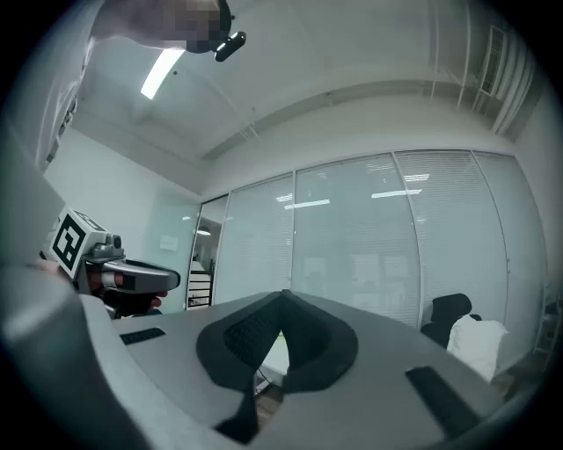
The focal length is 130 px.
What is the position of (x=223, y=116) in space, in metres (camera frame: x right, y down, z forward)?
(-0.976, -1.815, 1.759)

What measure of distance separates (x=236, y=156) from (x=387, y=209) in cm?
241.9

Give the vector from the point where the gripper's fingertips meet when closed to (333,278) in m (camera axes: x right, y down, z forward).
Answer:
(0.411, 0.367, 0.857)

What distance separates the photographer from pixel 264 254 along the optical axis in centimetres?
132.0

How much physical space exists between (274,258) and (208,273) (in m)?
1.473

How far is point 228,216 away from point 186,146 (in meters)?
1.981

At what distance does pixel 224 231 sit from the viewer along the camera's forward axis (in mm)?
1713

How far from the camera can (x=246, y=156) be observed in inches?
80.32

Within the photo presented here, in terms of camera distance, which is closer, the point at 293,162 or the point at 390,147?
the point at 390,147

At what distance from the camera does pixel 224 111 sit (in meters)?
1.677

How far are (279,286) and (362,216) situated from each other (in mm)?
945

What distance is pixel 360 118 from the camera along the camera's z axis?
1255 mm

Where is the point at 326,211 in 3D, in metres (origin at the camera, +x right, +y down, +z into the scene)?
(0.400, -0.119, 1.156)

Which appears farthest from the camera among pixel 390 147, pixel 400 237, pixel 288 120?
pixel 288 120

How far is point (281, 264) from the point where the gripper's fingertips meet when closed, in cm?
114.2

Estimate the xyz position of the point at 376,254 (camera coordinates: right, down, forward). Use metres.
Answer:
(0.712, 0.224, 0.865)

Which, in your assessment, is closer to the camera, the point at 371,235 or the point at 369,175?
the point at 371,235

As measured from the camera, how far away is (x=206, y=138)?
209.0cm

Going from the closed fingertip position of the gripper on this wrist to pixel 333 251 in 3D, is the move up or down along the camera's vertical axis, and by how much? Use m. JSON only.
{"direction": "down", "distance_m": 0.168}

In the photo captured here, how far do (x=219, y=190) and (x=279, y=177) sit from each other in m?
1.169

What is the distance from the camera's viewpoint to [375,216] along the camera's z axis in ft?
3.103

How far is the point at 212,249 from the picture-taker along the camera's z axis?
195.1 centimetres

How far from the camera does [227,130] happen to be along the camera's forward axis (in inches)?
76.19

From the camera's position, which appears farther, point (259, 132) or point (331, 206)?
point (259, 132)

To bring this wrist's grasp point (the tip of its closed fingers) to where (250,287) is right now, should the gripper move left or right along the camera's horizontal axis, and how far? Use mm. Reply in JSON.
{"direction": "left", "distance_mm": 320}

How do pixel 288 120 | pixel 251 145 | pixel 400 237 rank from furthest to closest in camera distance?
pixel 251 145, pixel 288 120, pixel 400 237

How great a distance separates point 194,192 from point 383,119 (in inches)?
128.20
